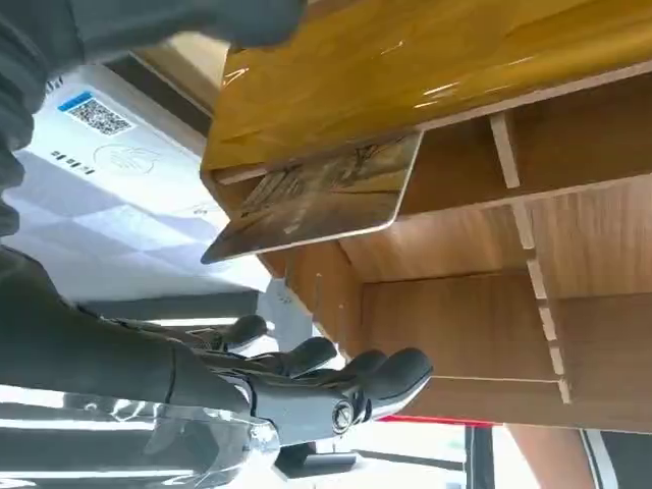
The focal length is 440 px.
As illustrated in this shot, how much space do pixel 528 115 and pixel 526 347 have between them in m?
0.110

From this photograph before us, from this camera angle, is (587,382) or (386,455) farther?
(386,455)

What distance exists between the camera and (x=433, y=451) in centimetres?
338.5

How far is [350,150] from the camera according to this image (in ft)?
0.430

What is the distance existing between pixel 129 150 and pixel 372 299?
150 mm

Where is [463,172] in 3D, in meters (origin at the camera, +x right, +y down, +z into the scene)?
(0.044, -0.023, 0.142)

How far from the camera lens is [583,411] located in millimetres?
200

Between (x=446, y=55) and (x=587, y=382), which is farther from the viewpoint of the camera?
(x=587, y=382)

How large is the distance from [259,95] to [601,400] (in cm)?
19.6

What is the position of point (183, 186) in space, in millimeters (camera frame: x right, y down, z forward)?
(-81, -33, 249)

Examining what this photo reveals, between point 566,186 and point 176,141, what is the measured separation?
0.544ft

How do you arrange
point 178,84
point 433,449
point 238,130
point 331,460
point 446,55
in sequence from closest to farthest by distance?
point 446,55
point 238,130
point 178,84
point 331,460
point 433,449

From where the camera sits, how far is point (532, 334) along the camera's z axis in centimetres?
20.1

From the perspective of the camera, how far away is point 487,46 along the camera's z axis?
113 mm

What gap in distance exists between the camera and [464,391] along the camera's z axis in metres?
0.229

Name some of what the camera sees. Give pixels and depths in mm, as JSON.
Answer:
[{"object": "gold patterned card", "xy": [312, 199], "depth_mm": 120}, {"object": "glossy yellow desktop", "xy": [495, 61], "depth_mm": 111}, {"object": "QR code", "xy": [98, 116], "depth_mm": 195}]

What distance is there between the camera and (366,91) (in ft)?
0.430

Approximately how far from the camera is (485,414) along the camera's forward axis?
0.219 meters
